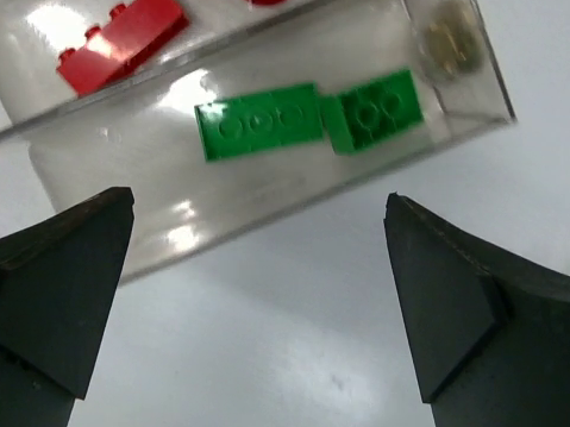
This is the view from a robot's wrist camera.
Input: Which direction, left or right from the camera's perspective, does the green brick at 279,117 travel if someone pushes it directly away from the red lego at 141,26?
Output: right
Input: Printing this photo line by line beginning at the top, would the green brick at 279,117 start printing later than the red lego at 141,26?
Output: yes
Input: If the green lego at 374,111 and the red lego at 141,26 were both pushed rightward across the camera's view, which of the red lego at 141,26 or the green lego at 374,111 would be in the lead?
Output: the green lego
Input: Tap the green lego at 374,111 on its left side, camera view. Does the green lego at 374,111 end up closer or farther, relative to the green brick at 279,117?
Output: farther
